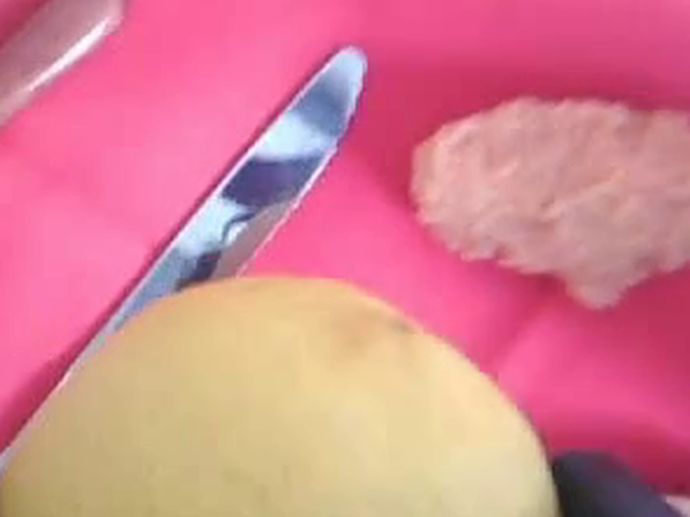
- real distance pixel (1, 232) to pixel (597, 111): 137 millimetres.
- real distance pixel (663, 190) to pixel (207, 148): 99 millimetres.
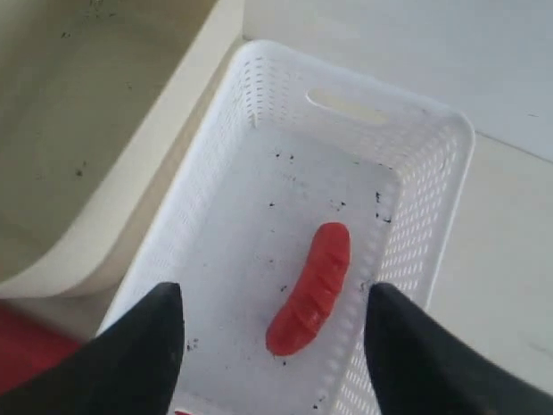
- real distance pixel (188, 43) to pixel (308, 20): 98 millimetres.
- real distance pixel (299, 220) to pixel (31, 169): 193 millimetres.
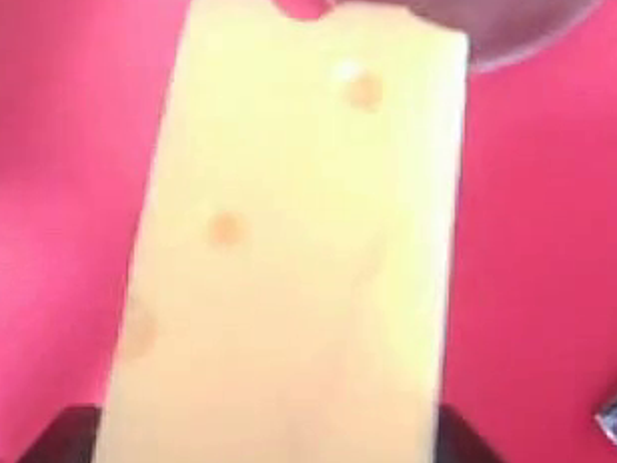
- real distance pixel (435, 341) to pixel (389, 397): 8 millimetres.
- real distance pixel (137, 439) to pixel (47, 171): 82 millimetres.
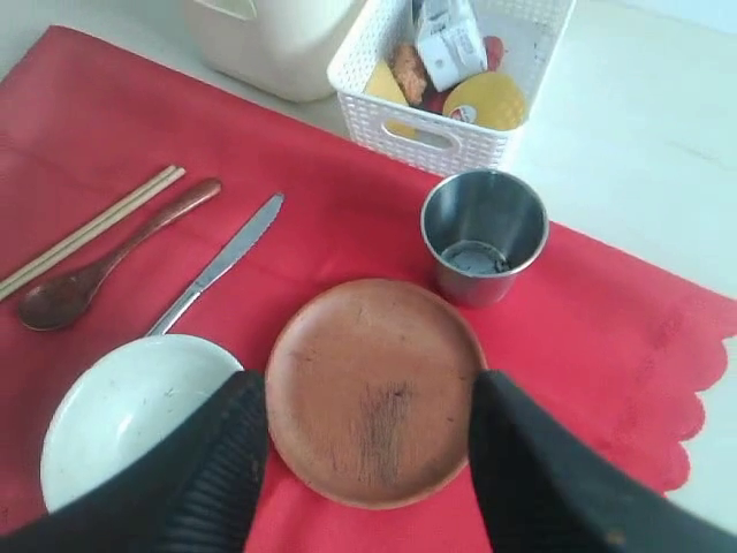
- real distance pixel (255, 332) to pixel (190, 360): 58 millimetres.
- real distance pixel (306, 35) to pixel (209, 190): 147 millimetres.
